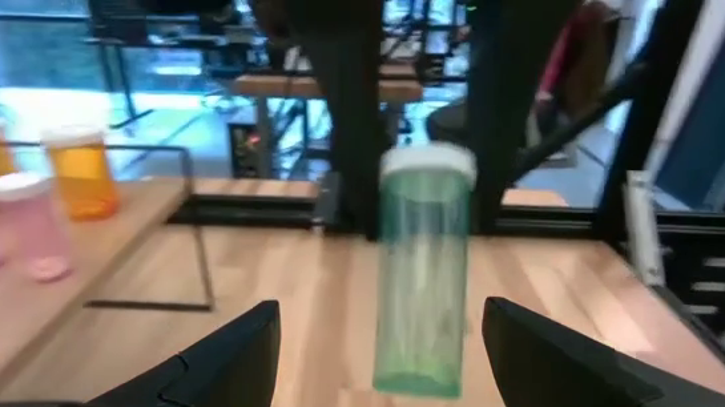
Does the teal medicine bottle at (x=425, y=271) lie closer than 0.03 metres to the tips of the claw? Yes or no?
yes
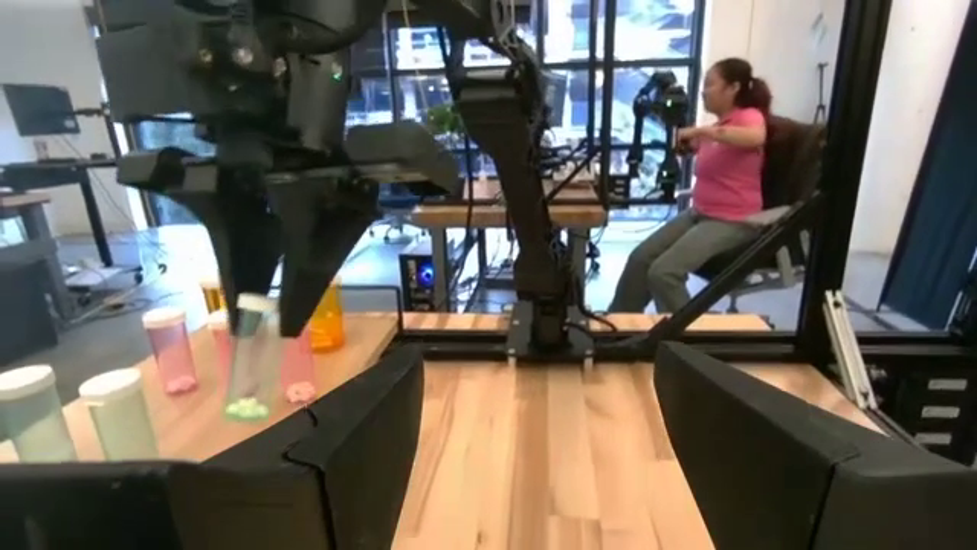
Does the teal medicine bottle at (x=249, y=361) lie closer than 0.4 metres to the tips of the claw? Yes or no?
yes
